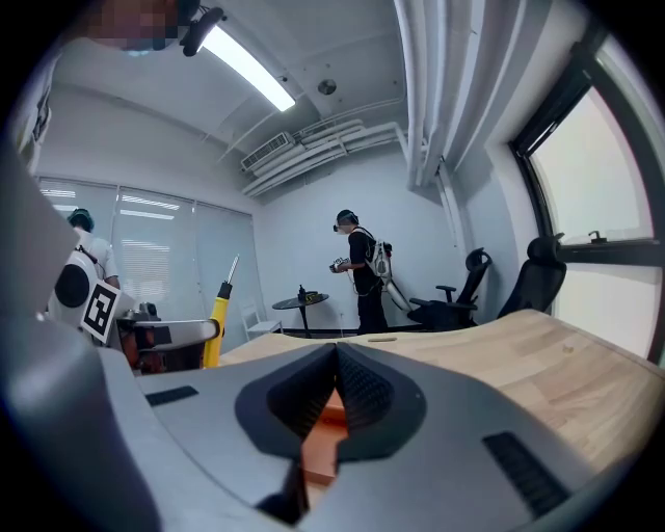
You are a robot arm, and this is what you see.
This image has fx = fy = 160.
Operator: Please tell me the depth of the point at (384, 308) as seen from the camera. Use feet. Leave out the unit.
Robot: 6.8
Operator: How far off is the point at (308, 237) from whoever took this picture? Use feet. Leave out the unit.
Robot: 8.0
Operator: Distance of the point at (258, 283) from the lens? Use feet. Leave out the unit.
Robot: 8.6
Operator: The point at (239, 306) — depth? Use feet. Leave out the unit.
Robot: 6.7
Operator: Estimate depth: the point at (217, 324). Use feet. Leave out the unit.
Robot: 0.5
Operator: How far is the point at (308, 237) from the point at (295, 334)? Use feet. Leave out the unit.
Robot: 5.4
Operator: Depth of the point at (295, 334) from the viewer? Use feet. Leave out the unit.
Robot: 8.3
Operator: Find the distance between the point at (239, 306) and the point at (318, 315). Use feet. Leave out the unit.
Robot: 3.9
